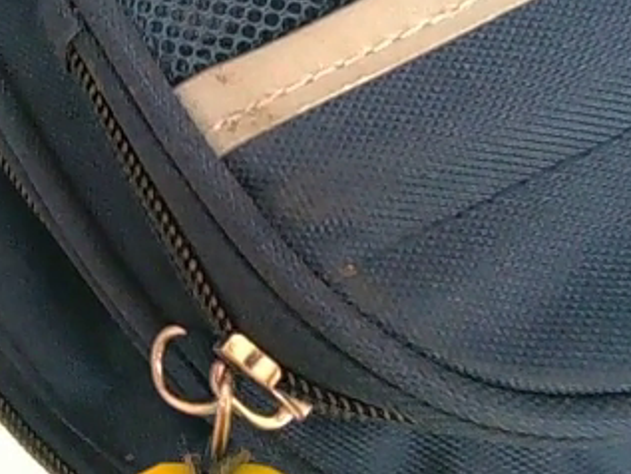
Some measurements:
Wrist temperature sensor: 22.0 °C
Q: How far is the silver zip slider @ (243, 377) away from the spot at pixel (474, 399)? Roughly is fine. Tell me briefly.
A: About 3 cm, straight-line.
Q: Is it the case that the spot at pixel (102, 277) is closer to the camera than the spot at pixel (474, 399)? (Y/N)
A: N
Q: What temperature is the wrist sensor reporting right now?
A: The wrist sensor is reporting 22.0 °C.
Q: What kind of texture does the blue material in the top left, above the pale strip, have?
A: It is an open mesh with lots of small holes.
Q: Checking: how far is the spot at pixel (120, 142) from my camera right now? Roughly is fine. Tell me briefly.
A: Around 9 cm.
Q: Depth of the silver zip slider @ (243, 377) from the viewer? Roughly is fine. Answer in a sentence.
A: It's 10 cm away.
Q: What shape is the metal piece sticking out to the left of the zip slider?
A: It is curved like a hook or the letter C.
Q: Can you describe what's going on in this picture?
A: This is a close-up of a dark blue fabric bag with a curved zip running along its edge. A shiny metal zip slider with a curled pull sits near the bottom, with something yellow hanging below it. A pale stitched strip and a patch of mesh are at the top.
